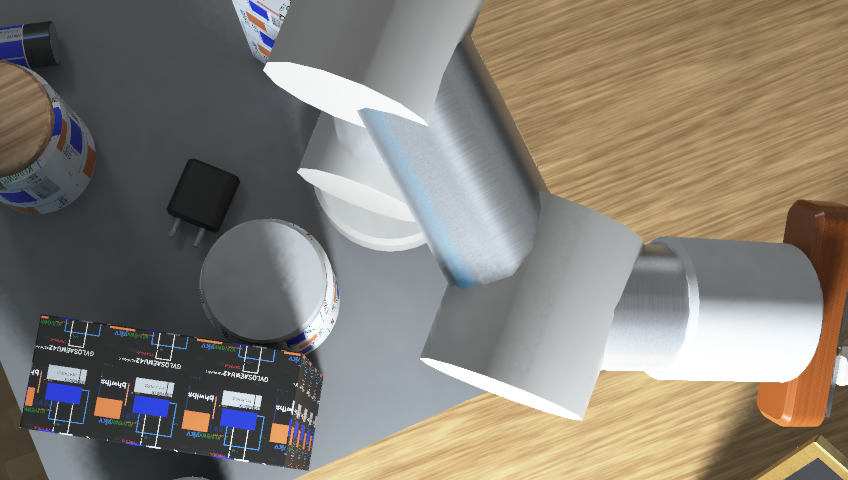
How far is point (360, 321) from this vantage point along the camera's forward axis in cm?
108.1

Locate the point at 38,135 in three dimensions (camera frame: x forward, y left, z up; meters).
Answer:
(0.967, 0.248, 0.067)

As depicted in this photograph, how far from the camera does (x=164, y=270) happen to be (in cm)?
108.6

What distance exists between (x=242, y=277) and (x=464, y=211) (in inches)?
11.91

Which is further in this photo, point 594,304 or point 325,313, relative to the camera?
point 325,313

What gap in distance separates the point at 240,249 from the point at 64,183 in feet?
0.500

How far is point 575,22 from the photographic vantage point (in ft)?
3.667

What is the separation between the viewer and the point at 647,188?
1.098 m

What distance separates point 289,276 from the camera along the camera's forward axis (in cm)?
97.5

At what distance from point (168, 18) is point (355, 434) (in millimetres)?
337

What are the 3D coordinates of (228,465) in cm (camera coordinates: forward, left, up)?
(106.4, 13.8, -15.9)

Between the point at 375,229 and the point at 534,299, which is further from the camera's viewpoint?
the point at 375,229

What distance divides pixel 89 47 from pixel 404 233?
27.7 cm

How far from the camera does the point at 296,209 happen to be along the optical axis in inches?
43.06

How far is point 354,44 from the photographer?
67.0cm

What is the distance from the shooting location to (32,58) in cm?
108.3

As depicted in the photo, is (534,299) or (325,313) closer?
(534,299)
